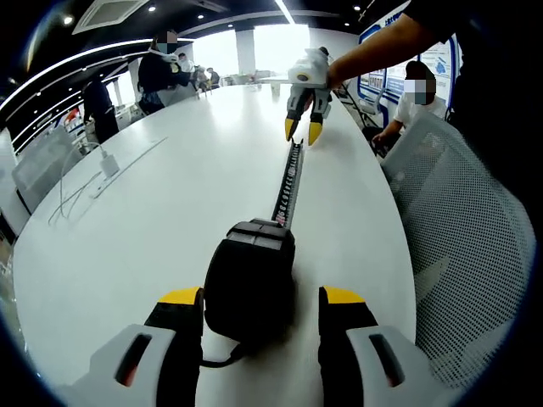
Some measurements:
> Check whether the spot at pixel <155, 181> lies at a greater depth than the spot at pixel <316, 238>.
Options: Yes | No
Yes
> From the viewpoint of this shot, is the spot at pixel <174, 304> under 20 centimetres away?
Options: No | Yes
Yes
> How far back from the lens is the spot at pixel <269, 359>?
Options: 17.1 centimetres | 6.8 centimetres | 10.8 centimetres | 27.0 centimetres
10.8 centimetres
> How far away does the spot at pixel <302, 94> sit from the point where this was shot?
Options: 32.9 centimetres | 20.8 centimetres
32.9 centimetres
> Which is at a greater distance from the camera, the spot at pixel <184, 83> or the spot at pixel <259, 123>?
Options: the spot at pixel <259, 123> | the spot at pixel <184, 83>
the spot at pixel <184, 83>
